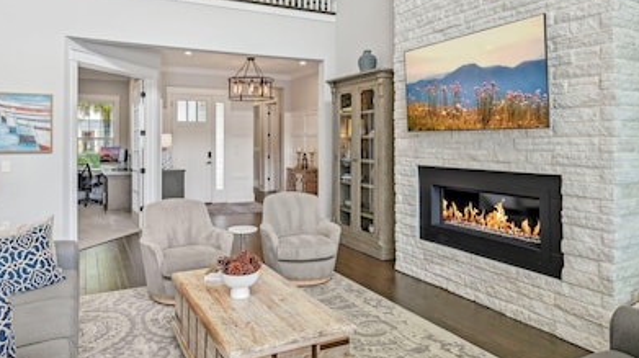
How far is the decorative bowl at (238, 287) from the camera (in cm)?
258.6
